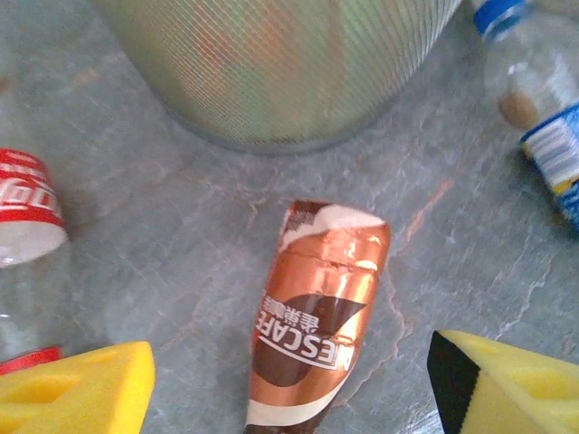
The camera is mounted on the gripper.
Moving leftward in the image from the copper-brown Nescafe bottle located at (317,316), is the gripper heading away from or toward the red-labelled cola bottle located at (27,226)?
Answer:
toward
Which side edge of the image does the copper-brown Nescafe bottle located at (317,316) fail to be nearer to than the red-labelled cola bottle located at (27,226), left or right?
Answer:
left
